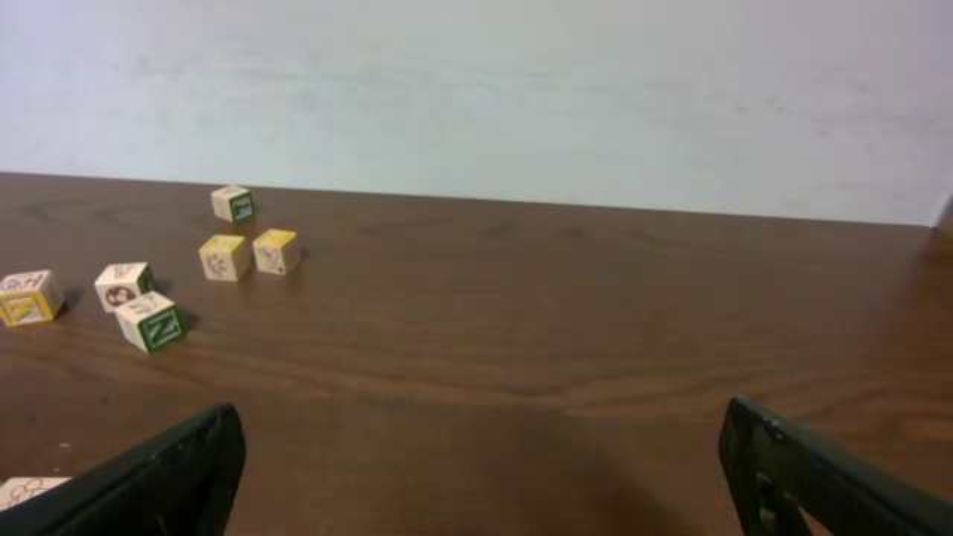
I need to move sideways to line up with the G-topped block at pixel x=32, y=295, and the move is 33.8 centimetres left.
The gripper's remaining advance to be level with the G-topped block at pixel x=32, y=295 is 24.9 centimetres.
